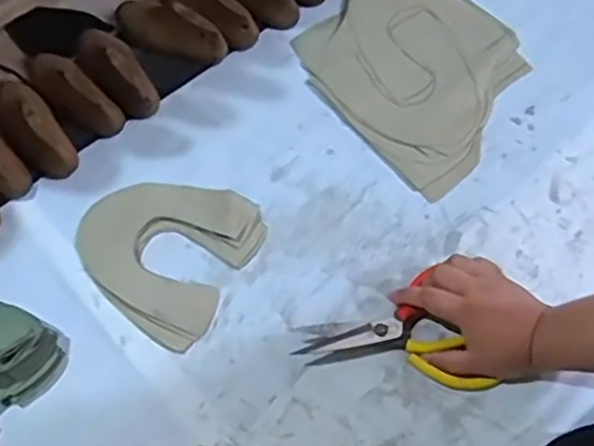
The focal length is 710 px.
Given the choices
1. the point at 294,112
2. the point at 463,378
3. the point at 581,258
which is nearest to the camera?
the point at 463,378

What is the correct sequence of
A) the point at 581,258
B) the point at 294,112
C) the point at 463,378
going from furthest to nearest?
the point at 294,112
the point at 581,258
the point at 463,378

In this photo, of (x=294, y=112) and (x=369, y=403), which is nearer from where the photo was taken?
(x=369, y=403)

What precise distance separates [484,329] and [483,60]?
0.34 meters

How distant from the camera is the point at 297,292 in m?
0.70

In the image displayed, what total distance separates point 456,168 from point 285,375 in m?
0.29

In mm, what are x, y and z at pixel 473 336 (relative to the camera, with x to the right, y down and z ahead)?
(161, 103, 631)

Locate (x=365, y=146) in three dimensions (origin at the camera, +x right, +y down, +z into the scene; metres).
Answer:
(0.076, -0.082, 0.781)

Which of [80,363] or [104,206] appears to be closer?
[80,363]

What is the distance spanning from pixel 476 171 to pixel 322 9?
0.28 meters

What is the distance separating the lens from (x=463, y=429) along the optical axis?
628 mm

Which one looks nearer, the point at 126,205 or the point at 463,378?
the point at 463,378

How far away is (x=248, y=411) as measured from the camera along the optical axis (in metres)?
0.65

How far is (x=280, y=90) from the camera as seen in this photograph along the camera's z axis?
827 mm

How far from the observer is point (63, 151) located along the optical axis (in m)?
0.76

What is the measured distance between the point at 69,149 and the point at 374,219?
33.2 centimetres

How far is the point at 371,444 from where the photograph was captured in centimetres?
62.9

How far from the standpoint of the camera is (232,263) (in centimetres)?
72.4

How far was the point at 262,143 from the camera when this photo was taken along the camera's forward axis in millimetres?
791

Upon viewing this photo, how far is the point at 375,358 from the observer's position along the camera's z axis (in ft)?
2.18

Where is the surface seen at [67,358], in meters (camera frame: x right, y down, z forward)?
(-0.220, 0.131, 0.686)

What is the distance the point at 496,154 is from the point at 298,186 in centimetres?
21.8

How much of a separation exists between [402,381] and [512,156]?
0.920 feet
